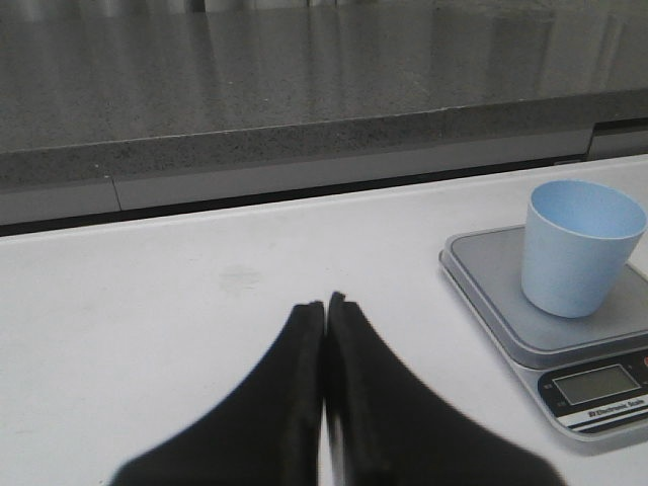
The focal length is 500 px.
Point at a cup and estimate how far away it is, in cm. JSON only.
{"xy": [583, 268], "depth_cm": 33.4}
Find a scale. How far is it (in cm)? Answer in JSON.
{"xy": [581, 367], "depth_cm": 35.1}
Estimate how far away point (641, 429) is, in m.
0.331
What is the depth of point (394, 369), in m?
0.087
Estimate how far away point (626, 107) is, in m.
0.618
